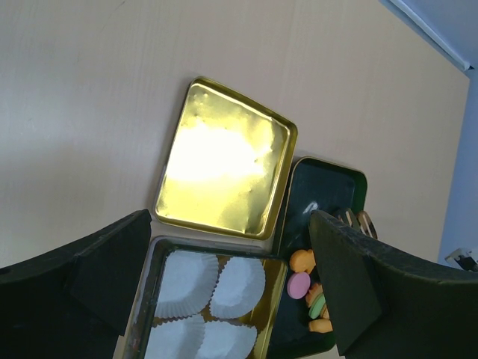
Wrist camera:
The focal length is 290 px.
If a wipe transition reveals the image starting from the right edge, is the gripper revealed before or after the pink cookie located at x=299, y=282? After.
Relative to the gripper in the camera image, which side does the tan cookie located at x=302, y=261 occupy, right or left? Right.
